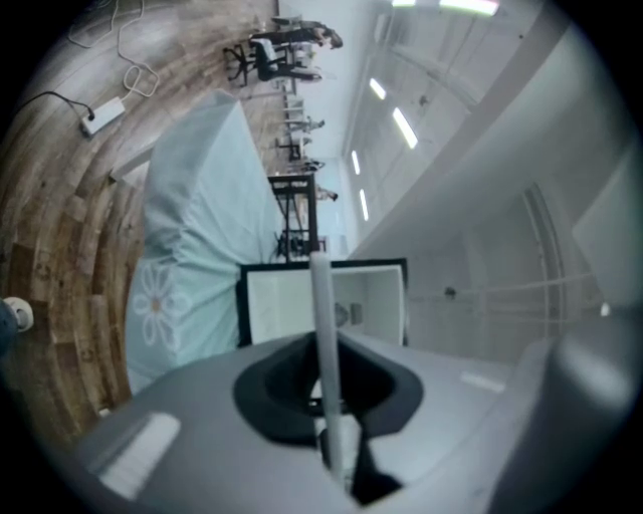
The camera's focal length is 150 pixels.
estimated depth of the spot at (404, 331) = 373 millimetres.
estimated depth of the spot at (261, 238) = 590 millimetres.
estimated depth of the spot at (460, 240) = 1692 millimetres.
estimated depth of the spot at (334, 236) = 4414 millimetres.
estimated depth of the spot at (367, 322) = 566 millimetres.
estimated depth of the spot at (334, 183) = 4686 millimetres.
